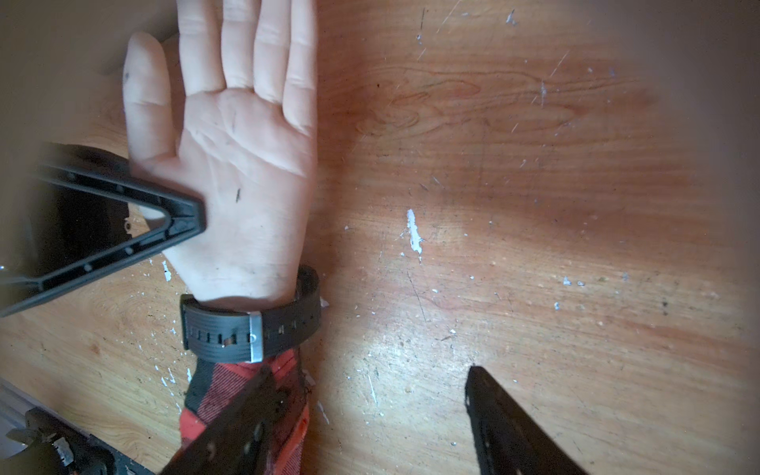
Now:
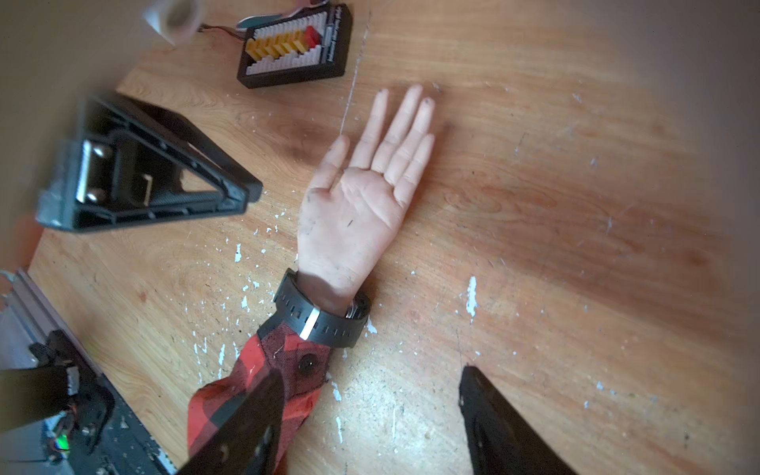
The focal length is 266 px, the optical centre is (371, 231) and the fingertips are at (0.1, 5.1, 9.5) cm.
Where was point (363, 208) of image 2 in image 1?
[247, 161]
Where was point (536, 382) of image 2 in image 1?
[501, 300]
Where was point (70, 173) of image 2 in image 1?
out of view
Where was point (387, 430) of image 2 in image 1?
[368, 397]
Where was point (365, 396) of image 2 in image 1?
[338, 372]
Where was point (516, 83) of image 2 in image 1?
out of view
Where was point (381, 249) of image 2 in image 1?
[305, 212]
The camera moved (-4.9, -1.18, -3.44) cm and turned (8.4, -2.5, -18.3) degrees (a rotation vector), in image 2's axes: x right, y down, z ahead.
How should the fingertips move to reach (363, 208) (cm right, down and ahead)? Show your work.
In image 1: (247, 161)
Lens distortion: small
With the camera's turn undone = (247, 161) rotated by (-8.4, 2.5, 18.3) degrees = (285, 170)
Parallax in x = 285 − 363 = -78 px
Pixels from centre = 285 − 371 = -86 px
Depth = (focal length × move right − pixels from centre × move ahead) / parallax = (266 × (-4.9) − (-86) × (-3.44)) / (-78) = (-1303.4 − 295.84) / (-78) = -1599.24 / (-78) = 20.5 cm
Right of the camera = (x − centre x) × depth / focal length = (363 − 371) × 20.5 / 266 = -0.6 cm
Down from the camera = (y − centre y) × depth / focal length = (208 − 231) × 20.5 / 266 = -1.8 cm
From the fingertips = (right, down, depth) − fingertips = (-0.6, -1.8, 20.5) − (0.1, 5.1, 9.5) = (-0.7, -6.9, 11.0) cm
Between the fingers? no
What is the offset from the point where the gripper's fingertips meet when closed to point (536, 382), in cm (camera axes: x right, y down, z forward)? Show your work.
In image 1: (501, 300)
Lens distortion: small
With the camera's turn undone = (501, 300) rotated by (-8.4, 2.5, 18.3) degrees = (487, 389)
Parallax in x = 487 − 536 = -49 px
Pixels from centre = 487 − 371 = 116 px
Depth = (focal length × move right − pixels from centre × move ahead) / parallax = (266 × (-4.9) − 116 × (-3.44)) / (-49) = (-1303.4 − (-399.04)) / (-49) = -904.36 / (-49) = 18.5 cm
Right of the camera ≈ 11.5 cm
Down from the camera ≈ 9.9 cm
From the fingertips = (right, down, depth) − fingertips = (11.5, 9.9, 18.5) − (0.1, 5.1, 9.5) = (11.4, 4.8, 9.0) cm
Between the fingers? no
